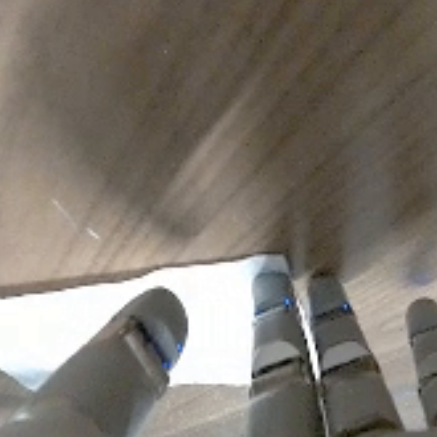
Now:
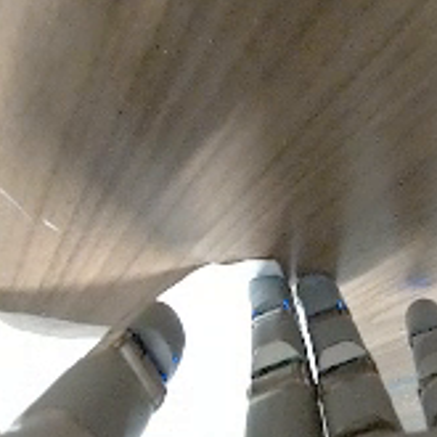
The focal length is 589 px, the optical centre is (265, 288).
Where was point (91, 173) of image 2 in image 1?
[140, 186]
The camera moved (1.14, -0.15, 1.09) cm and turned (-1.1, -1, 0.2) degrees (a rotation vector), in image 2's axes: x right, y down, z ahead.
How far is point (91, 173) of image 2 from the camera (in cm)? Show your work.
Match in image 1: (140, 186)
Lens distortion: small, but non-square pixels can throw off triangulation
Depth ≈ 13.5 cm
